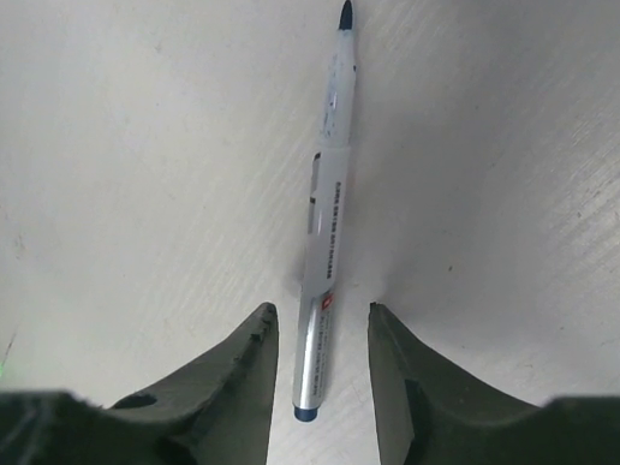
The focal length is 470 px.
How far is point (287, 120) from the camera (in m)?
0.135
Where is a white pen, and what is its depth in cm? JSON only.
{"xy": [331, 161], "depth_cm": 13.4}
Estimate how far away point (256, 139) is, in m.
0.142
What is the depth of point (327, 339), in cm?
15.9
